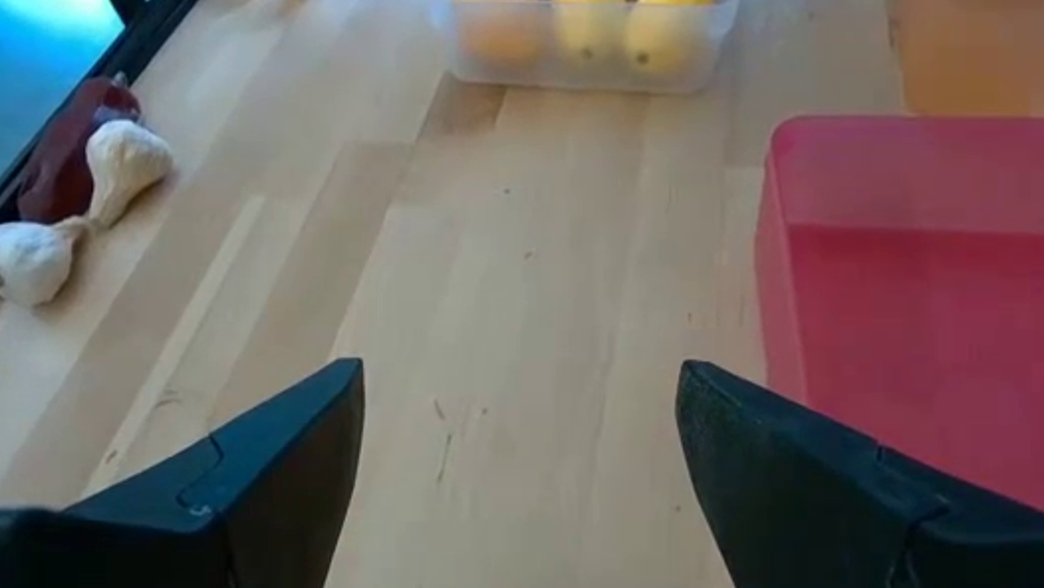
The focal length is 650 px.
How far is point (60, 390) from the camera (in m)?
0.342
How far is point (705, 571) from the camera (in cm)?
25.3
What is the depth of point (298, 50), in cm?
48.0
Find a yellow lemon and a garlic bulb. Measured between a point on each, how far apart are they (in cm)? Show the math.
Yellow lemon: pixel (588, 24), depth ≈ 37.3 cm
Garlic bulb: pixel (130, 153), depth ≈ 38.9 cm
Difference in the image plane ≈ 28.5 cm
Depth difference = 38.9 − 37.3 = 1.6 cm
Distance = √(difference in the image plane² + depth difference²) = √(28.5² + 1.6²) = 28.5 cm
